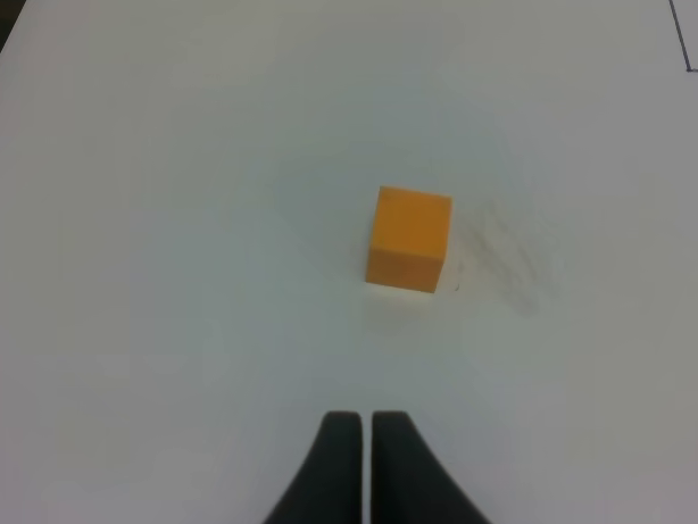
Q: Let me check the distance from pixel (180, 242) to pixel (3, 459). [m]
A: about 0.130 metres
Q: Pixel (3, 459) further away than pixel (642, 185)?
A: no
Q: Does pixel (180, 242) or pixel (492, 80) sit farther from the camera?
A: pixel (492, 80)
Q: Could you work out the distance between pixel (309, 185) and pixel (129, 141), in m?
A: about 0.109 metres
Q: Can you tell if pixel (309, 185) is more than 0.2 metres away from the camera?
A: yes
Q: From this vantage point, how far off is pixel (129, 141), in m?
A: about 0.401 metres
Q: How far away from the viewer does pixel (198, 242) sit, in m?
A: about 0.367 metres
